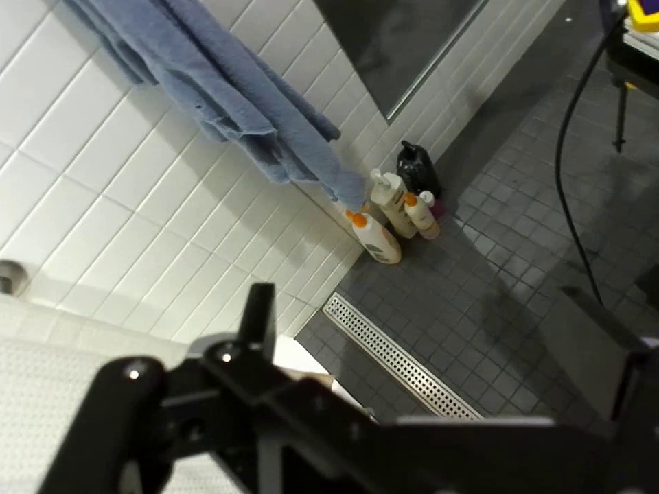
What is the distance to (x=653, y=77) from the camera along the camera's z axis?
16.39 inches

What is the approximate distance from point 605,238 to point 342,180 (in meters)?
0.76

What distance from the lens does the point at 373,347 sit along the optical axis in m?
1.59

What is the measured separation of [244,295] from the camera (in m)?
1.47

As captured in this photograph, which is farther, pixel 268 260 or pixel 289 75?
pixel 268 260

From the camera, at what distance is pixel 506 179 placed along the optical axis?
163.3 centimetres

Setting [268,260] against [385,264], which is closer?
[268,260]

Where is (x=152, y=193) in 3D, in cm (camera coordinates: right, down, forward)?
(-37.3, -11.4, 105.5)

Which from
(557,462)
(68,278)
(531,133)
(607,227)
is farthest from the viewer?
(531,133)

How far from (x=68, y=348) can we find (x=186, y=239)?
1.874 ft

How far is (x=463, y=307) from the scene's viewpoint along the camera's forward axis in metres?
1.52

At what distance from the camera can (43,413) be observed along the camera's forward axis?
19.28 inches

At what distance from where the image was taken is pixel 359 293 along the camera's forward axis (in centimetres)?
169.8

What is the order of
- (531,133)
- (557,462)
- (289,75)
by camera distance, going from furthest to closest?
(531,133)
(289,75)
(557,462)

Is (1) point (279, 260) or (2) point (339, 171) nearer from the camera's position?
(2) point (339, 171)

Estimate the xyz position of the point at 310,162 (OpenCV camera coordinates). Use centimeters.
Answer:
(-4.2, -18.8, 111.6)

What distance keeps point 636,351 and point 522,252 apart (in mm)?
1477

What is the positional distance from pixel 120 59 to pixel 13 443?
0.61m

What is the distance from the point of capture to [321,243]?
1.59m

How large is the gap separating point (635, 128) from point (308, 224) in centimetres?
99.4

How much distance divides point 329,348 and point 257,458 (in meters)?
1.58

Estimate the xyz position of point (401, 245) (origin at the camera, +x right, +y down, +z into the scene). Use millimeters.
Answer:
(241, -4, 1703)

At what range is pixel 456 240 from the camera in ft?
5.32
